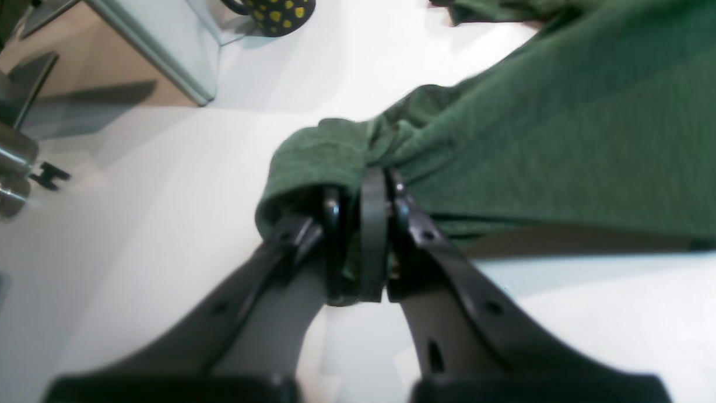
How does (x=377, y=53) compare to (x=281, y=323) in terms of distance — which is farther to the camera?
(x=377, y=53)

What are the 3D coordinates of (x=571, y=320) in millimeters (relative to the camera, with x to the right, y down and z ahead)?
(123, 69, 180)

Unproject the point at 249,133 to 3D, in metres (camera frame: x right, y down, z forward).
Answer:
(-0.115, -0.072, 0.336)

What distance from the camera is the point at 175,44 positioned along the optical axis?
1.102 ft

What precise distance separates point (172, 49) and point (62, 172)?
241 mm

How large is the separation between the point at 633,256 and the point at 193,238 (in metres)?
0.337

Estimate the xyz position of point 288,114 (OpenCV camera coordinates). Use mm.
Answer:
(-72, -90, 328)

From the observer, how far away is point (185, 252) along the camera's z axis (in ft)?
0.972

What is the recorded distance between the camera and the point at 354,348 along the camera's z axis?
0.214m

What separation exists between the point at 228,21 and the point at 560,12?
406mm

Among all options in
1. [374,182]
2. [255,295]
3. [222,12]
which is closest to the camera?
[255,295]

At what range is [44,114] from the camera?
53.1cm

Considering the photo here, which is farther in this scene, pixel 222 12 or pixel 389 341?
pixel 222 12

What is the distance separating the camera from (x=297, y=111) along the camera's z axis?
0.325m

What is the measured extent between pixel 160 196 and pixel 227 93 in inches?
5.51

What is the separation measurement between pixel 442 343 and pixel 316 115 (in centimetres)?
27.5

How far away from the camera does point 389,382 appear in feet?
0.652

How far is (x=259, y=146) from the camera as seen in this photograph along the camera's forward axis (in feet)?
1.059

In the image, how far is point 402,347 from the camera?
0.205m

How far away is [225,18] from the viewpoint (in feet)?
1.468

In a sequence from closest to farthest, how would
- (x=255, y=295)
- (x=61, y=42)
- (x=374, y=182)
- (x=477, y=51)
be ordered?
(x=255, y=295) → (x=374, y=182) → (x=477, y=51) → (x=61, y=42)

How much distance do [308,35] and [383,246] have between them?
0.351m

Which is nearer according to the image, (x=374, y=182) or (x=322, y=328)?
(x=374, y=182)
